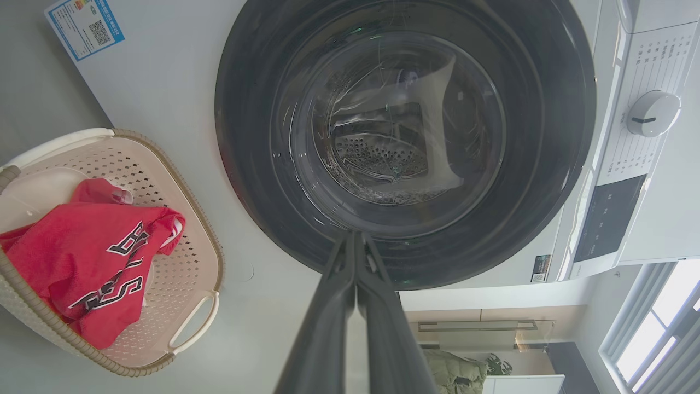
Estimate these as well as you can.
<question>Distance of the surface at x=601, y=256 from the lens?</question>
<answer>Measured from the camera, the surface at x=601, y=256 is 40.2 centimeters away.</answer>
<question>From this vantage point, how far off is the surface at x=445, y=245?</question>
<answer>In camera coordinates, the surface at x=445, y=245 has a depth of 39.4 centimeters.</answer>
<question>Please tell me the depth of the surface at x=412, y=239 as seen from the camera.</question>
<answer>The z-distance from the camera to the surface at x=412, y=239 is 41.6 centimeters.</answer>
